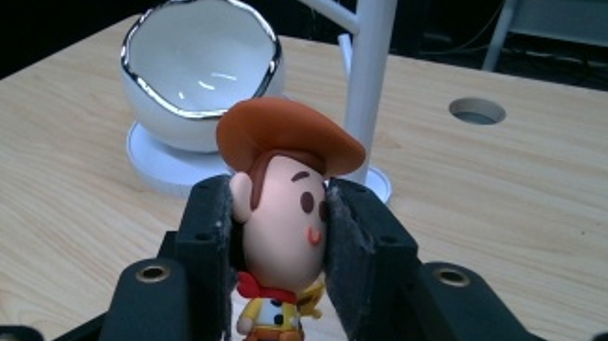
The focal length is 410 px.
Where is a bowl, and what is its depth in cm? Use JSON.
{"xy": [200, 54], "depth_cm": 37.2}
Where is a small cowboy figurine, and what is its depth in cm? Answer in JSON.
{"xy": [286, 148], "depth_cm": 10.2}
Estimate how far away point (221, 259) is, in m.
0.077
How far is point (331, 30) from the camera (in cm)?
178.7
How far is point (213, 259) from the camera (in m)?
0.075
